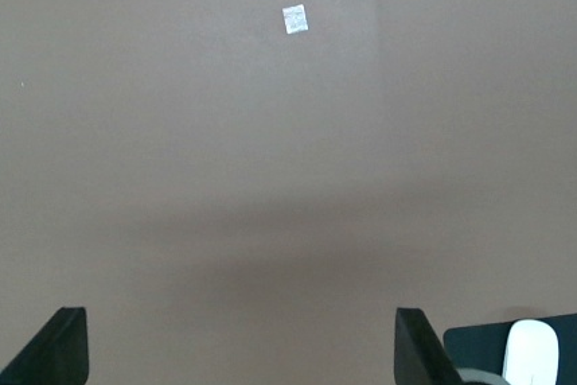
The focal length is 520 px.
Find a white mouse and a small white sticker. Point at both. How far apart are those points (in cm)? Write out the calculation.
White mouse: pixel (529, 364), depth: about 59.9 cm
Small white sticker: pixel (296, 18), depth: about 59.4 cm
Gap across the image: about 48.2 cm
Depth gap = 59.9 - 59.4 = 0.5 cm
Distance = sqrt(gap across the image^2 + depth gap^2) = sqrt(48.2^2 + 0.5^2) = 48.2 cm
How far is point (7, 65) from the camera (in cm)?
60.7
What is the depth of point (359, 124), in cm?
59.9
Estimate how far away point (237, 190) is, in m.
0.608
